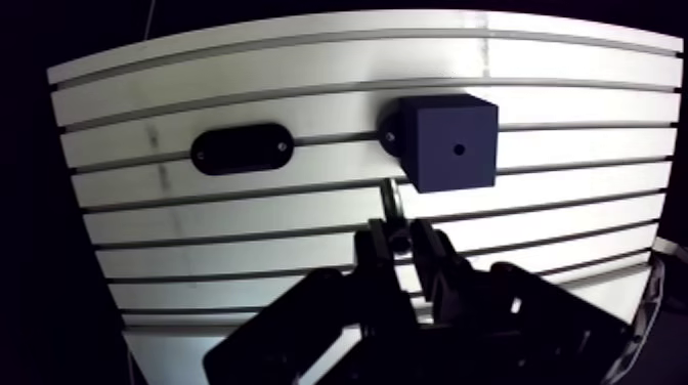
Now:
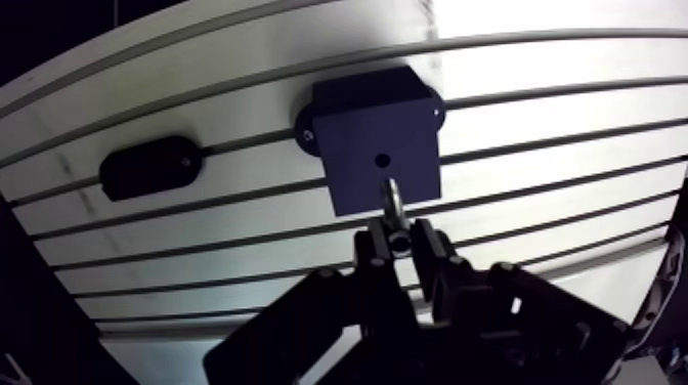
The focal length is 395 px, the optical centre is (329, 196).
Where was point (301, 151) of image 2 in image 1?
[383, 150]
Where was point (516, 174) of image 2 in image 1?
[535, 191]
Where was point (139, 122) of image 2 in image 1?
[243, 107]
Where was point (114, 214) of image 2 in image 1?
[188, 193]
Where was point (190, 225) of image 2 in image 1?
[263, 211]
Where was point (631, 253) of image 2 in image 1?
[621, 274]
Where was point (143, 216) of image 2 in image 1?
[217, 198]
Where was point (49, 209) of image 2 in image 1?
[116, 181]
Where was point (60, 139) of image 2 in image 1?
[153, 112]
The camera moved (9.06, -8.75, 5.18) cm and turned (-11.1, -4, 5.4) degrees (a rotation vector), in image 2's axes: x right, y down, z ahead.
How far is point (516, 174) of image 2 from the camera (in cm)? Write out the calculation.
Match in image 1: (535, 191)
Lens distortion: too large to triangulate
Depth: about 33.4 cm
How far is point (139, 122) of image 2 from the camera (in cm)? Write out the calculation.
Match in image 1: (243, 107)
Lens distortion: too large to triangulate
Depth: about 30.0 cm
